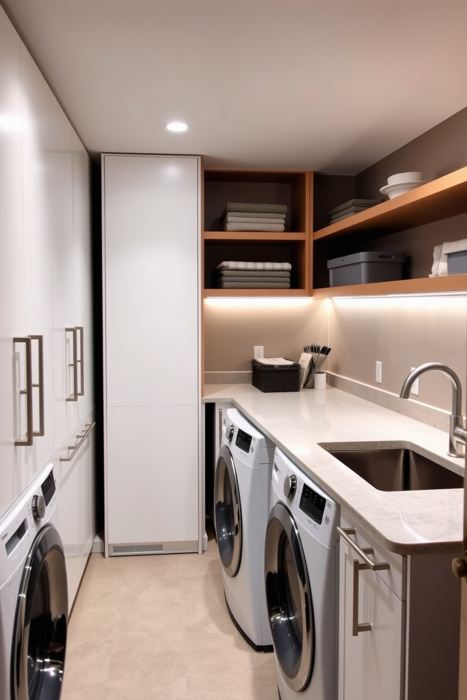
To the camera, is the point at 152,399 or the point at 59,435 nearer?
the point at 59,435

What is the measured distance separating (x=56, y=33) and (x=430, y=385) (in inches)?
78.1

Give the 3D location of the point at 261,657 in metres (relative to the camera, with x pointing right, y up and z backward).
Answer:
(0.12, -1.28, -2.37)

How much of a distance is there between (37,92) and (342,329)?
2239 mm

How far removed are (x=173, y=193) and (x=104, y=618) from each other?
2214 mm

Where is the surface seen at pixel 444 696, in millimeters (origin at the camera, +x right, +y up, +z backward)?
(469, -771, -1264)

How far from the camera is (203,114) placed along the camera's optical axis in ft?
8.13

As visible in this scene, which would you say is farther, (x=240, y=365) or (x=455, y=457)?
(x=240, y=365)

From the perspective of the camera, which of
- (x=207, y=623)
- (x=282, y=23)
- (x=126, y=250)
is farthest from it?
(x=126, y=250)

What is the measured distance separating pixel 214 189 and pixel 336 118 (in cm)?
126

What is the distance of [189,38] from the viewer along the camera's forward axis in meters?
1.79

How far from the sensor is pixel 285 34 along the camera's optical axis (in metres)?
1.75

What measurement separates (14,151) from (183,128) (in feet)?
3.86

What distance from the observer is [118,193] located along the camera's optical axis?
3.14 metres

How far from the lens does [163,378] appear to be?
3254 mm

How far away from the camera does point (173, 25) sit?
1.71 metres

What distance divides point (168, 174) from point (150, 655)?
7.85 feet

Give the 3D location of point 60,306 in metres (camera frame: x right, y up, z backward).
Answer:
(-0.71, 0.18, -2.32)

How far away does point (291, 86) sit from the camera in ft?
7.06

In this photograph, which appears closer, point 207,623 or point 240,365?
point 207,623

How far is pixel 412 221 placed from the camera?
2.67 metres

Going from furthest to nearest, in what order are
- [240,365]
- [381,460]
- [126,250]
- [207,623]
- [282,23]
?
[240,365] → [126,250] → [207,623] → [381,460] → [282,23]

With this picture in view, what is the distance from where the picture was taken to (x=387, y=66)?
6.48 ft
